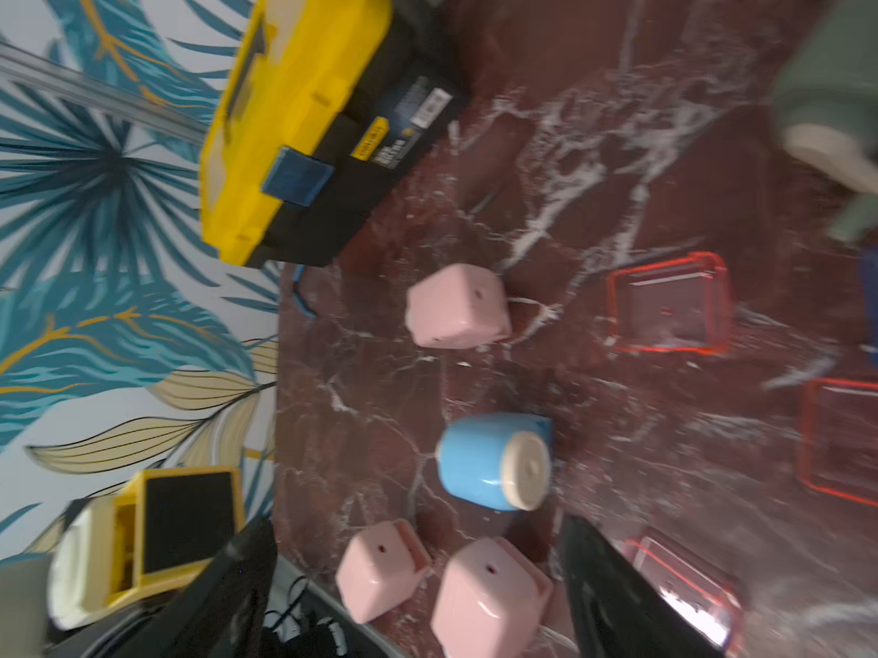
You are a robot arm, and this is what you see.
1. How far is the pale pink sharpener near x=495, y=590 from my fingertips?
20.8 centimetres
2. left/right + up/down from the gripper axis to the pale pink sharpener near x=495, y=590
5.4 centimetres right; 18.0 centimetres down
